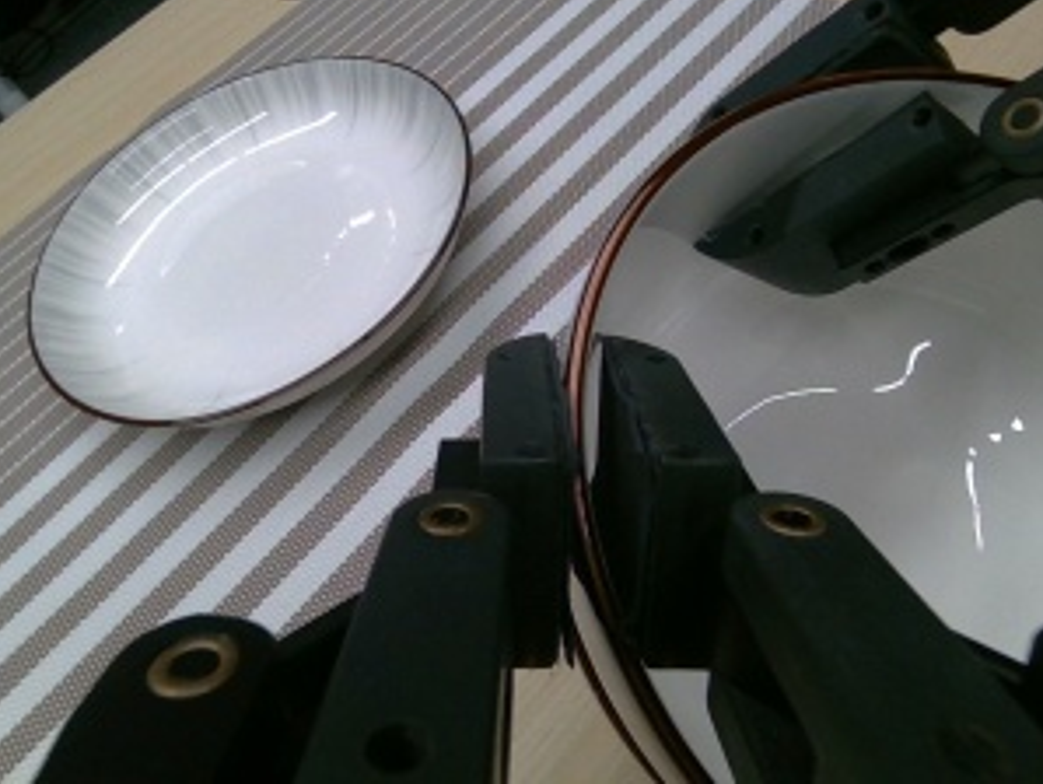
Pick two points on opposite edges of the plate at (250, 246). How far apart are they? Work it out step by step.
Actual span ≈ 17.7 cm
Edges: (52, 379), (457, 109)
Span in the image = √((457 - 52)² + (379 - 109)²) = 487 px
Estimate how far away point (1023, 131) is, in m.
0.09
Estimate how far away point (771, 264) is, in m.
0.11
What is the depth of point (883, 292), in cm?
14.9
